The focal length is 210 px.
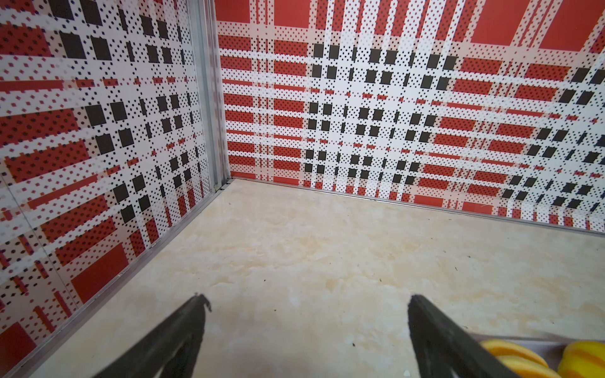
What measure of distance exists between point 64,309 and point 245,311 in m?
0.225

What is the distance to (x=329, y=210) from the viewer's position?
43.3 centimetres

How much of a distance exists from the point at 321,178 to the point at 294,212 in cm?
15.9

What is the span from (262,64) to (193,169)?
10.19 inches

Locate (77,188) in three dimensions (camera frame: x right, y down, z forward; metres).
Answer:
(-0.276, 0.002, 0.254)

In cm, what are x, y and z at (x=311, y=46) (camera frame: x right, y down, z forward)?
(0.8, -25.9, 41.9)

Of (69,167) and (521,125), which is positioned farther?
(521,125)

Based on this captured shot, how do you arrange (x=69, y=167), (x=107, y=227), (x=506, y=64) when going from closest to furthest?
(x=69, y=167) → (x=107, y=227) → (x=506, y=64)

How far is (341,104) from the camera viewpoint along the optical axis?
1.517ft

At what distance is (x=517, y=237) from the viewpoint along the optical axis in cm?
40.7

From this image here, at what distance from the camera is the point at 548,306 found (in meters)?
0.281

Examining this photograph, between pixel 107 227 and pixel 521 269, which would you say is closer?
pixel 107 227

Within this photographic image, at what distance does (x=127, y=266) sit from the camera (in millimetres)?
334

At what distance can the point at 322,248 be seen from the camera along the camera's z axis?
0.339 metres

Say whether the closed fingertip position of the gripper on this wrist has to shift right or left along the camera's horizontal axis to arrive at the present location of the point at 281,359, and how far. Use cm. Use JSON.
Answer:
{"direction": "left", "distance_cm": 2.3}

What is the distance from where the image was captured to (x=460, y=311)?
0.263m

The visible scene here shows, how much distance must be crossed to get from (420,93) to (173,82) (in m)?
0.473

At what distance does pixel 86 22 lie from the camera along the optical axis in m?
0.241

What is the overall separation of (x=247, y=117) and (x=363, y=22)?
0.294 m

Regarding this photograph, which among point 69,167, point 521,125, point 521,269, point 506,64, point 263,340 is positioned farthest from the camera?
point 521,125

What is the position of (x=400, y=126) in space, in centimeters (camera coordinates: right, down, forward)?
(20.5, -12.5, 46.8)

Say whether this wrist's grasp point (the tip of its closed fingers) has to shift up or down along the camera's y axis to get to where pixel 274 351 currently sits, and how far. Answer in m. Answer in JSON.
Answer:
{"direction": "down", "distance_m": 0.101}

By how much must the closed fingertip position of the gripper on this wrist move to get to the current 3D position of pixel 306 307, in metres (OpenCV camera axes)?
(0.000, 0.083, 0.156)

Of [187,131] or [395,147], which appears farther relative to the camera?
[395,147]

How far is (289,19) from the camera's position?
1.322 feet

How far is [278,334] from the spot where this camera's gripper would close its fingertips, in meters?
0.162

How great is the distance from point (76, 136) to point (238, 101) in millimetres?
289
